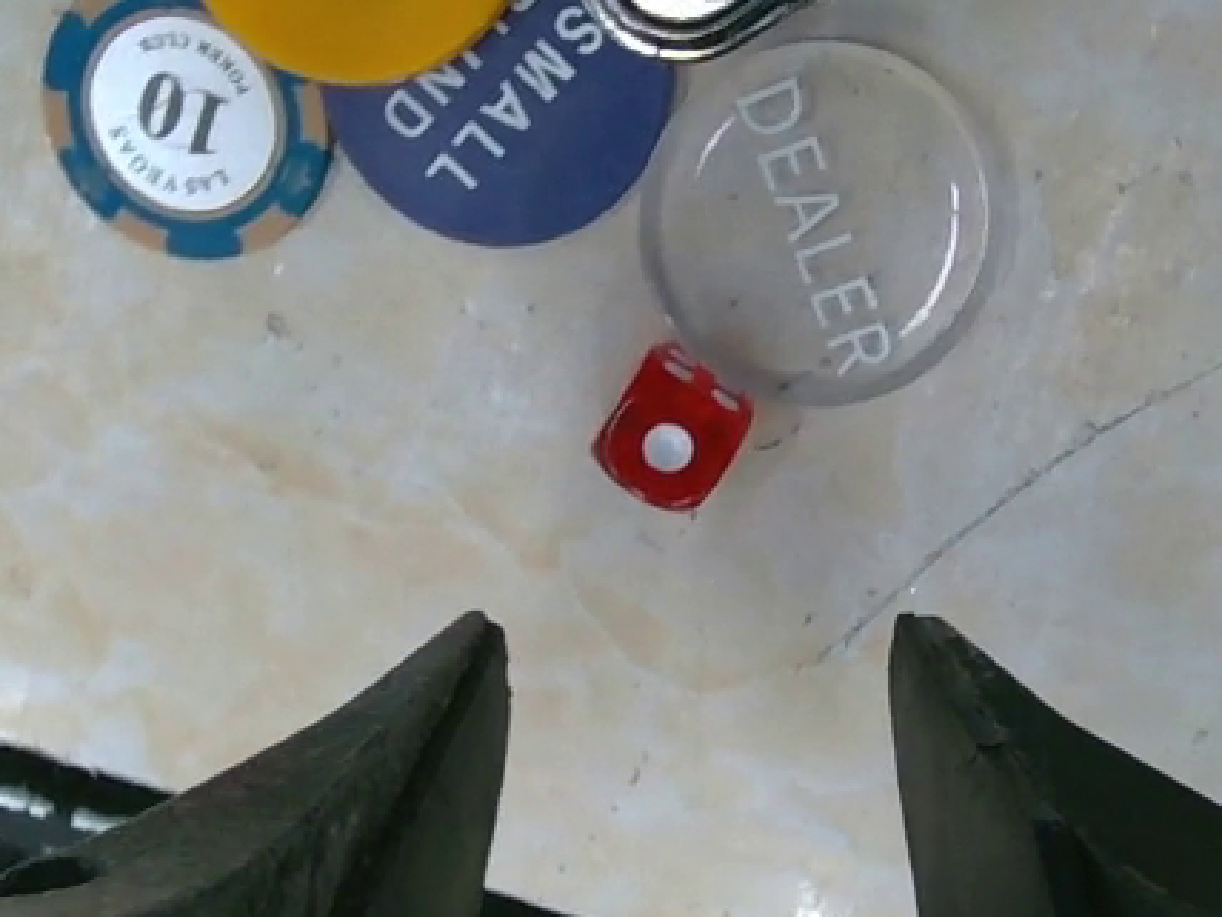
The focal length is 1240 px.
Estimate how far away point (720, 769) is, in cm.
20.4
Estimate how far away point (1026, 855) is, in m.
0.082
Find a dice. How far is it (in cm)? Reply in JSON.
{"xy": [672, 429], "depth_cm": 16.8}
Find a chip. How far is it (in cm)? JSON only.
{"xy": [195, 141], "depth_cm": 17.0}
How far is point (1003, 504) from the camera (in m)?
0.187
